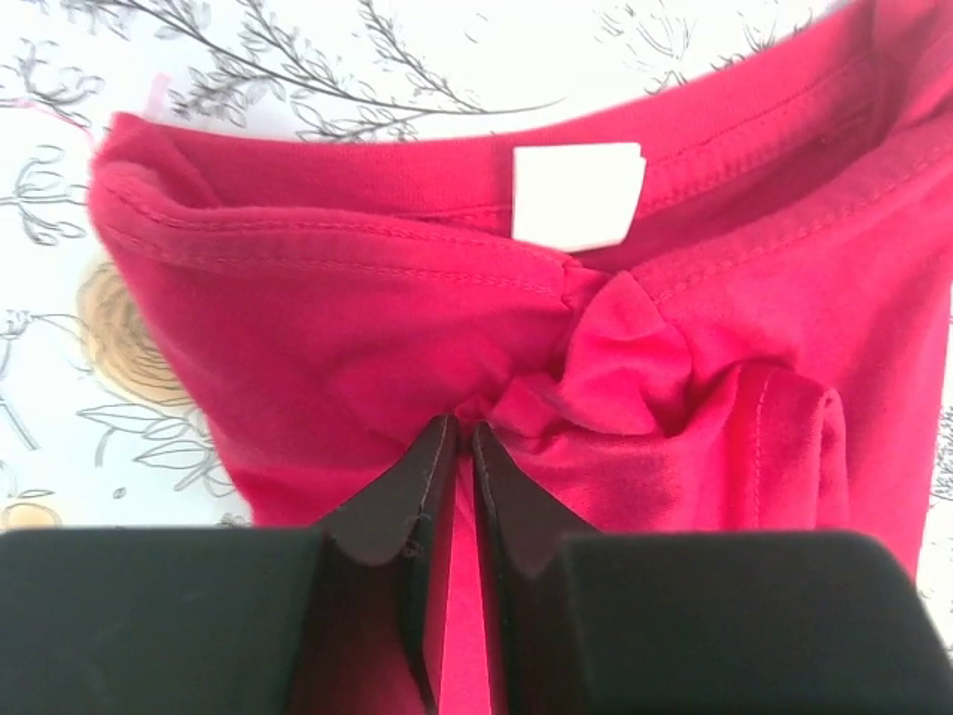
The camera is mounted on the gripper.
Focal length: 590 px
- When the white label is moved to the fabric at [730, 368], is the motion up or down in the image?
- down
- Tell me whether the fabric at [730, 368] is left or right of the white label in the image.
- right
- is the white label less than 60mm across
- yes
